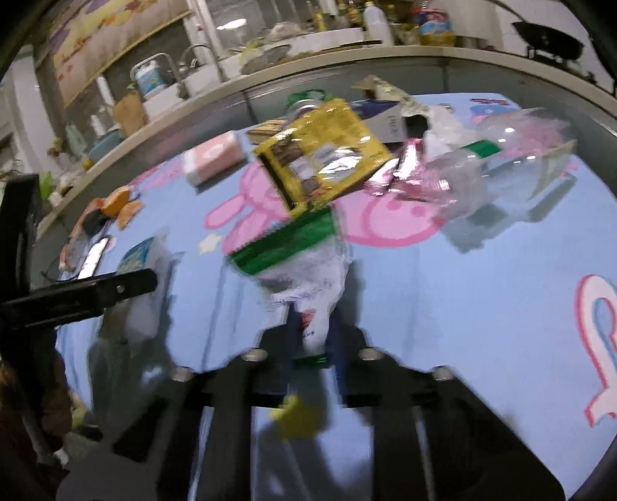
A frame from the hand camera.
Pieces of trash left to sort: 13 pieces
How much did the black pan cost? I can't tell the pan's price from a photo.
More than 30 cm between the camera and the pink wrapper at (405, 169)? no
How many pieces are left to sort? There are 13 pieces left to sort.
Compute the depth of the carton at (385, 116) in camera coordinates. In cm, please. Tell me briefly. 20 cm, roughly.
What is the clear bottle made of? It seems to be made of clear plastic.
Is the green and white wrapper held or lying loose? held by the gripper
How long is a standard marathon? A standard marathon is about 42.2 kilometres long.
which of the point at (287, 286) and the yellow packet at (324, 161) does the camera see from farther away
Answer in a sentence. That's the yellow packet at (324, 161).
